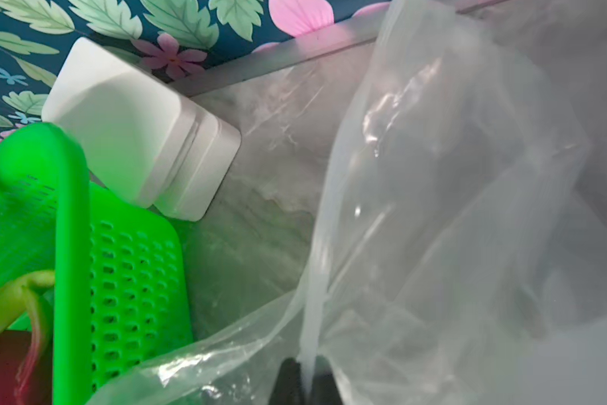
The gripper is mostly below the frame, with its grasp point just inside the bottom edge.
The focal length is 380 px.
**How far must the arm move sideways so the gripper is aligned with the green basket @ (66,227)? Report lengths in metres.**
About 0.097 m left, I think.

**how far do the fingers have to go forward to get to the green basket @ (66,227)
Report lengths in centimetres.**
Estimated 6.8 cm.

